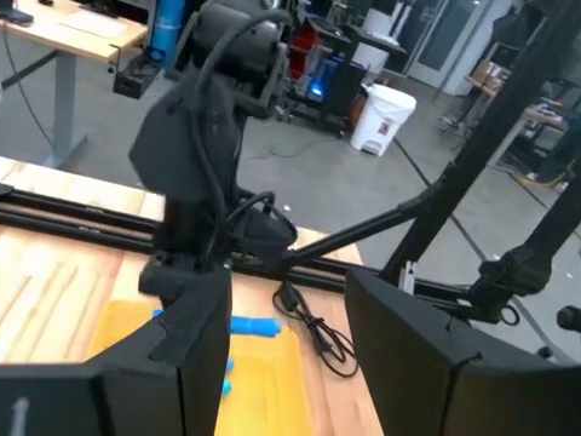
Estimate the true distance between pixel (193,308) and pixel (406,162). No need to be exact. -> Roughly 437 cm.
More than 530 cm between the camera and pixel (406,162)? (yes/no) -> No.
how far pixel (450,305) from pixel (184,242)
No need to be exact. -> Roughly 69 cm.
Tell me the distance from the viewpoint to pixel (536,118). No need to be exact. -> Roughly 513 cm.
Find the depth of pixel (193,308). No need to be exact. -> Roughly 8 cm.
